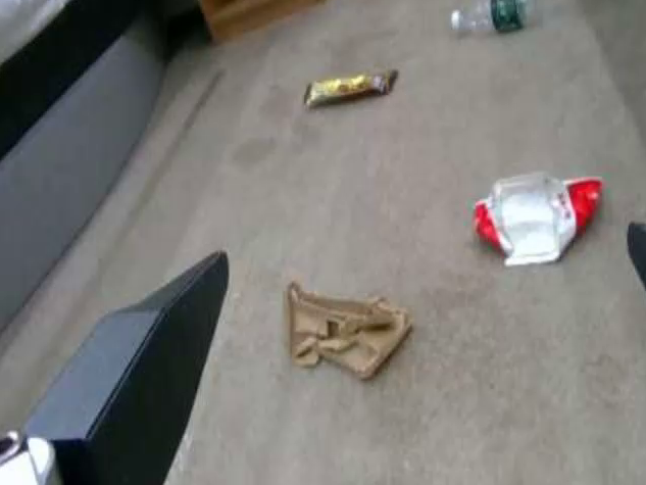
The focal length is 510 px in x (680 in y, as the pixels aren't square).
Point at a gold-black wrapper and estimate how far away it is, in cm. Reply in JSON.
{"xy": [349, 86], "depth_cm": 105.8}
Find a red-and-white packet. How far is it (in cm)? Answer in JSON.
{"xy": [538, 216], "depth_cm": 60.6}
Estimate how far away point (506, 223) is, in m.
0.619
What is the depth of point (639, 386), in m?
0.464
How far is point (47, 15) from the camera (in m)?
1.062
